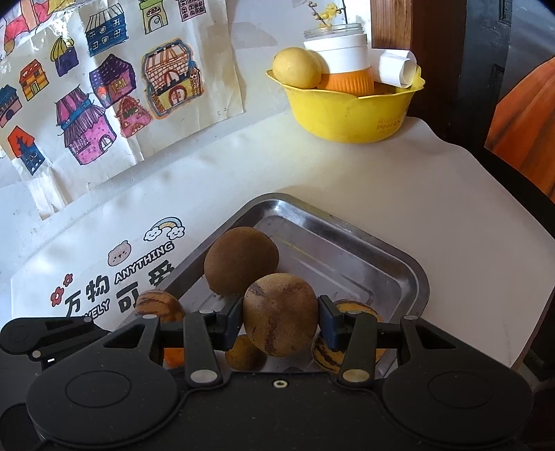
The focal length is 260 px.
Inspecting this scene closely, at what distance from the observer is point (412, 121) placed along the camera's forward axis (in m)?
0.356

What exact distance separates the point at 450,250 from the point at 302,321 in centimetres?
19.8

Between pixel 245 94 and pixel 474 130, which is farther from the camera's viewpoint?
pixel 474 130

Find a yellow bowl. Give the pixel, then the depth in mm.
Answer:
[347, 111], 271 mm

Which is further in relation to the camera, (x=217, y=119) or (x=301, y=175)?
(x=217, y=119)

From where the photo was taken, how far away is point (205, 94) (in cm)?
33.6

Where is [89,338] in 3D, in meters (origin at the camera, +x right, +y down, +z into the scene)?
(-0.138, 0.072, 0.140)

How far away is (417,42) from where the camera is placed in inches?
10.99

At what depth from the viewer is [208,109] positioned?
0.356 meters

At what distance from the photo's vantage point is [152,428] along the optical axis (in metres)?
0.037

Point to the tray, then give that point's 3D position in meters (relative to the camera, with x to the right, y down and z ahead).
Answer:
(409, 263), at (0.115, 0.021, 0.209)

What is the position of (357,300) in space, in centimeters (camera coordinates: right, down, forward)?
(6.6, 5.2, 21.3)

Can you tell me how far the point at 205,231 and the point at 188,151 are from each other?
177 mm

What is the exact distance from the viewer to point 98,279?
26.8cm

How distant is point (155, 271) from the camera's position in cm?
26.5

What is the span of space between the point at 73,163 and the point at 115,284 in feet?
0.655

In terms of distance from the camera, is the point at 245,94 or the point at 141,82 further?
the point at 245,94

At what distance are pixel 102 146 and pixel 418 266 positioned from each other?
42.1 centimetres

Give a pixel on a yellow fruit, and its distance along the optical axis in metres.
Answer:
(297, 68), 0.252 metres

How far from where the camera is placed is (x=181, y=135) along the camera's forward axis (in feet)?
1.176
